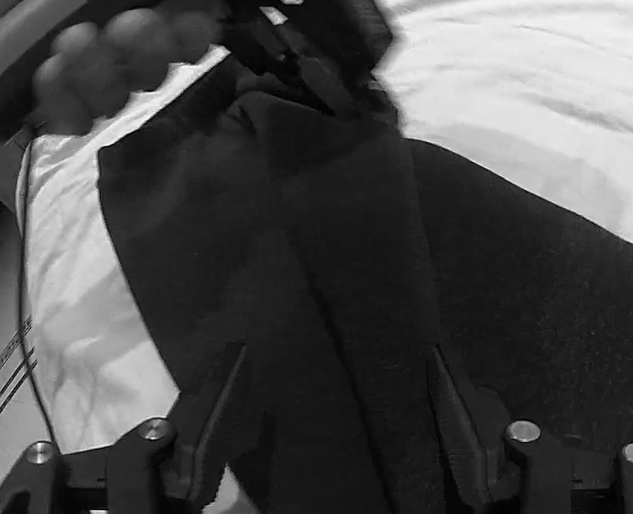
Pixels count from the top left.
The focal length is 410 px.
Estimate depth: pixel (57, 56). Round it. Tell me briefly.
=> I'd estimate 11 cm.
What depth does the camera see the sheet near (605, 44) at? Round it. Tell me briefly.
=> Looks like 20 cm.
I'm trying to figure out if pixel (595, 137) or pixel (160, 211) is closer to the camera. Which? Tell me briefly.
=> Closer: pixel (595, 137)
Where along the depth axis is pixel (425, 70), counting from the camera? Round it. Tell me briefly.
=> 27 cm or so.
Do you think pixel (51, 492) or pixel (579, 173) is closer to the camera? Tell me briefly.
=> Pixel (51, 492) is closer to the camera.
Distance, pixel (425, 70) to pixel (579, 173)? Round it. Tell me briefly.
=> I'd say 15 cm.
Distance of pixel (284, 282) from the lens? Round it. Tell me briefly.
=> Maybe 19 cm.
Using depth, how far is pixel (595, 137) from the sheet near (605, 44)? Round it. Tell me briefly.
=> Straight line: 10 cm.
